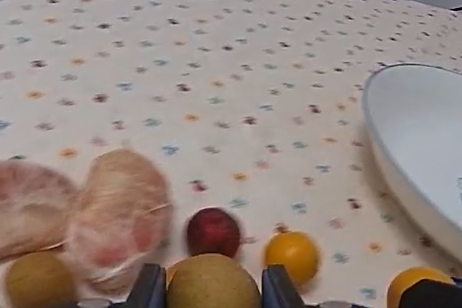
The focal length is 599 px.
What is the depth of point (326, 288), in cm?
26.6
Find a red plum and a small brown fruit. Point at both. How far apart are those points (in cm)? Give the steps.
Red plum: at (212, 233), depth ~ 24.9 cm
Small brown fruit: at (39, 281), depth ~ 20.0 cm
Gap across the image ~ 6.1 cm
Depth gap = 24.9 - 20.0 = 4.9 cm
Distance = sqrt(gap across the image**2 + depth gap**2) = sqrt(6.1**2 + 4.9**2) = 7.8 cm
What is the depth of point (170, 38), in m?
0.413
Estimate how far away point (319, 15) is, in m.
0.532
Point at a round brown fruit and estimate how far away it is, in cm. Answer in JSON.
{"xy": [210, 304], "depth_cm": 13.6}
